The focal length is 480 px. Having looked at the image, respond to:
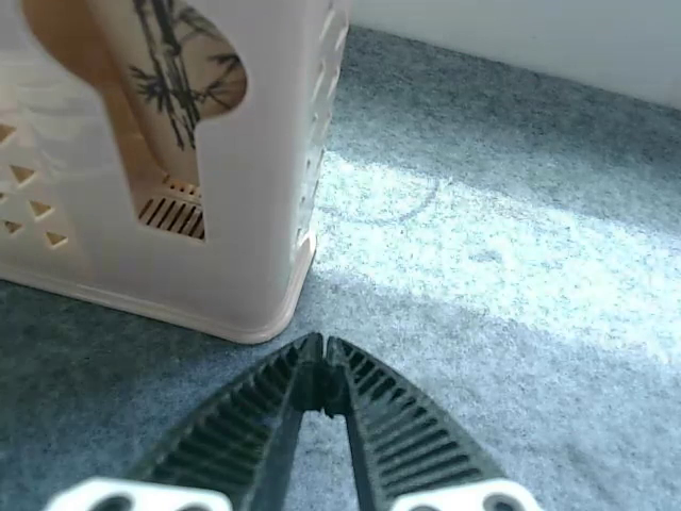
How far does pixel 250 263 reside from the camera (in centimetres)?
15.5

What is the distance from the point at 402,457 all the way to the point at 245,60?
8.2cm

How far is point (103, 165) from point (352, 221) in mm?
131

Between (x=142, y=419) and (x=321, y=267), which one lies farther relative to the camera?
(x=321, y=267)

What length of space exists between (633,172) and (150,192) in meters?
0.299

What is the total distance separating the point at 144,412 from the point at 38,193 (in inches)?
3.14

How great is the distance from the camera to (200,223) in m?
0.149

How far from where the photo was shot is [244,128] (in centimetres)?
11.1

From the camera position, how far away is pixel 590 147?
32.5cm

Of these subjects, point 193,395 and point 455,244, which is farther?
point 455,244

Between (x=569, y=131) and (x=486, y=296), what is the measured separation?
0.566ft

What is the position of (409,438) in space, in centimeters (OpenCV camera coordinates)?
(1.0, 3.3, 8.8)

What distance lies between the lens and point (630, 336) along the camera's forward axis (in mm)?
228

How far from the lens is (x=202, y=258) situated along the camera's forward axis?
0.511 feet

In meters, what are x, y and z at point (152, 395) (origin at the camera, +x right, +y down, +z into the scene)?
(-0.071, 0.049, 0.171)

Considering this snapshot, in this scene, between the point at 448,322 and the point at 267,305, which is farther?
the point at 448,322

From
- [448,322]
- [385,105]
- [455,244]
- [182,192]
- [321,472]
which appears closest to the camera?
[182,192]

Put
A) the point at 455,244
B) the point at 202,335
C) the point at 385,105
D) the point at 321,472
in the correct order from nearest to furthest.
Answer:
the point at 321,472
the point at 202,335
the point at 455,244
the point at 385,105

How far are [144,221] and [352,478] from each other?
110mm

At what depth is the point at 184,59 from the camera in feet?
0.343

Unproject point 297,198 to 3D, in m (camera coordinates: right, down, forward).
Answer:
(-0.017, -0.017, 0.144)

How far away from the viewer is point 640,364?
21.9 centimetres

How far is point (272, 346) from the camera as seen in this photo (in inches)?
7.55
